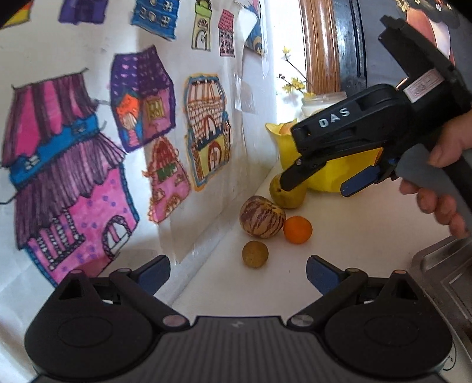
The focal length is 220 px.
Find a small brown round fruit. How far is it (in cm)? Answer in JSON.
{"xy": [255, 254], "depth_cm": 20.8}
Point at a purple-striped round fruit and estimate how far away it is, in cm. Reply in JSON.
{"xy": [262, 216], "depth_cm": 23.5}
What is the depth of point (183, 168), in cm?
16.4
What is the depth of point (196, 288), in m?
0.189
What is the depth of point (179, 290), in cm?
18.2
